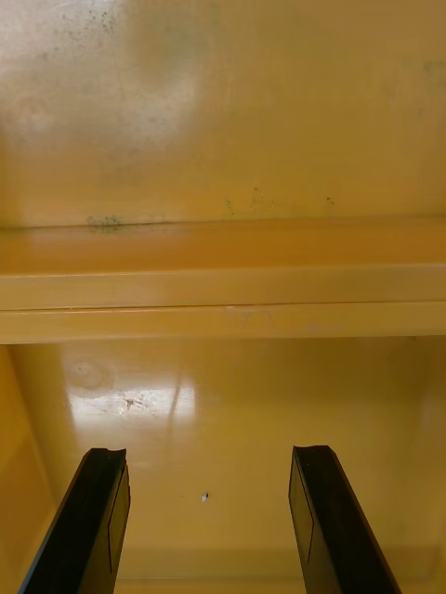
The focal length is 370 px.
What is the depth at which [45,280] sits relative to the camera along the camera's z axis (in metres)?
0.140

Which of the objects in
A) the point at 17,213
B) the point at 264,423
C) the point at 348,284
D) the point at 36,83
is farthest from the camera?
the point at 264,423

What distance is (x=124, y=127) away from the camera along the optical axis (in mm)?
179

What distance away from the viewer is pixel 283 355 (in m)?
0.223

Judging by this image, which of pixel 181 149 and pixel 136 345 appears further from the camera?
pixel 136 345

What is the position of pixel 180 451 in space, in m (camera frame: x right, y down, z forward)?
(-0.023, 0.114, 0.254)

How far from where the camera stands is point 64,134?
0.593 feet

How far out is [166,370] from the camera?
22.9cm

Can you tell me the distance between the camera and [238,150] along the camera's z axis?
0.181 m

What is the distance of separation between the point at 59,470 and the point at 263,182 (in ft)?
0.809

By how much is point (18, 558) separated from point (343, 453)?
0.753 feet

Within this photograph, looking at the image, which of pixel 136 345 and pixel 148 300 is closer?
pixel 148 300

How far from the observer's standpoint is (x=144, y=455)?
25.7 centimetres

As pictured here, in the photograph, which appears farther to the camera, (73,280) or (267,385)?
(267,385)

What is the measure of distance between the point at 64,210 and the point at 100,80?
6.7 cm

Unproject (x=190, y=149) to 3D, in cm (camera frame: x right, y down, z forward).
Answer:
(-1.2, -6.9, 18.2)

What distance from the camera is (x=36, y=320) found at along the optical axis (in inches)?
5.79

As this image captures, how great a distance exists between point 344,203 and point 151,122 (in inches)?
4.14

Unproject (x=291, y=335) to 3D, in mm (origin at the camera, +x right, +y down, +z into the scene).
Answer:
(30, 19, 144)

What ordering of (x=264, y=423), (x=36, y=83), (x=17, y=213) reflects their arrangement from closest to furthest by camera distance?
1. (x=36, y=83)
2. (x=17, y=213)
3. (x=264, y=423)

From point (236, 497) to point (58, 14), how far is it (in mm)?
310

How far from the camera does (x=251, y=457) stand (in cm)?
25.4

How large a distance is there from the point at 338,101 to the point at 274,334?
4.55 inches
